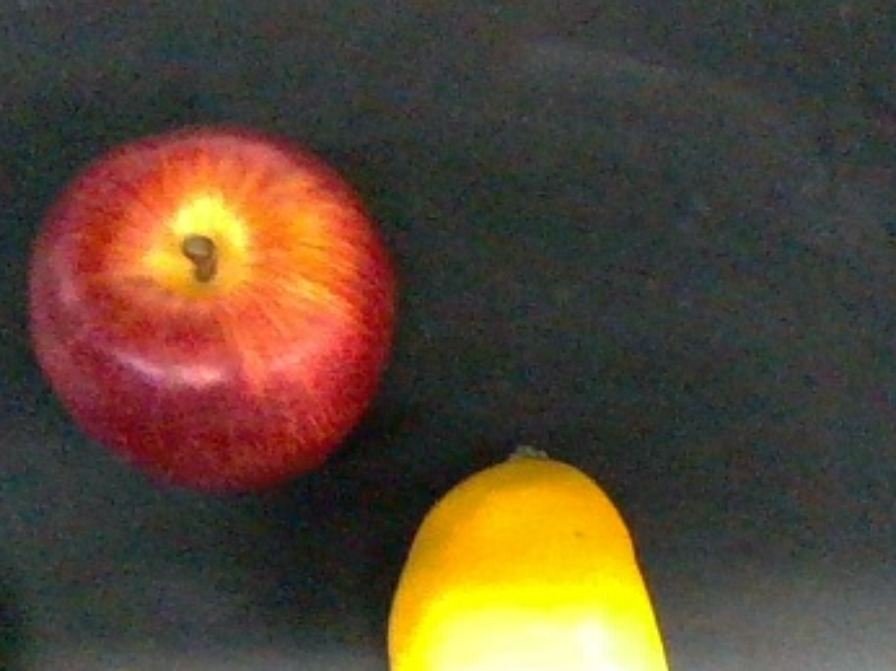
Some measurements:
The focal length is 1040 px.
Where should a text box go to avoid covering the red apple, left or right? right
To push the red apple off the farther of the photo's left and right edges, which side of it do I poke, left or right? left
